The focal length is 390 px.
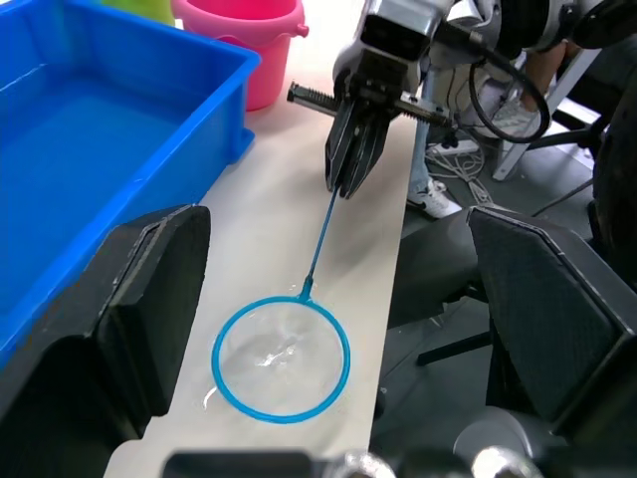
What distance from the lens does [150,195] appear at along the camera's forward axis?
0.216 m

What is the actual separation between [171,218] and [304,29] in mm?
322

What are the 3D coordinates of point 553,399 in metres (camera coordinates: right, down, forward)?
(0.042, 0.029, 0.068)

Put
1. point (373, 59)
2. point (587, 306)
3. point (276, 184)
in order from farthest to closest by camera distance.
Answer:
point (276, 184) > point (373, 59) > point (587, 306)

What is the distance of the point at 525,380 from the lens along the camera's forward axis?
0.077 meters

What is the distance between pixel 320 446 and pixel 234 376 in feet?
0.203

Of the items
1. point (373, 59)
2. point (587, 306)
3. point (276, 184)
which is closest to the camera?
point (587, 306)

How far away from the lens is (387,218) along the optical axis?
0.325 metres

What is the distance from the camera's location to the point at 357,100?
0.276 meters

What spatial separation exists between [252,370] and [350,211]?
0.493 ft

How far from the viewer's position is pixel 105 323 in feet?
0.181

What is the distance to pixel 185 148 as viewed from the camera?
9.29 inches

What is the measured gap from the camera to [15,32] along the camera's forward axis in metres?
0.296

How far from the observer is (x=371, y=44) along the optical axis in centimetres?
25.1

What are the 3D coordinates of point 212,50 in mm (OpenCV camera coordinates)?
(-82, -146, 304)

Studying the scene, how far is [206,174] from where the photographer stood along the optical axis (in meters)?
0.295

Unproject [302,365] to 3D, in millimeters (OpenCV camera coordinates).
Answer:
(-9, 80, 243)

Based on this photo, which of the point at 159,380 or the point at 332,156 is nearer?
the point at 159,380

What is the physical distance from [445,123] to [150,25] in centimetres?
24.3

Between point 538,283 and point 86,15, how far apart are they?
375mm

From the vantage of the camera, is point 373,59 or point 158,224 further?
point 373,59

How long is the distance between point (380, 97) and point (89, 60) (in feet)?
0.848
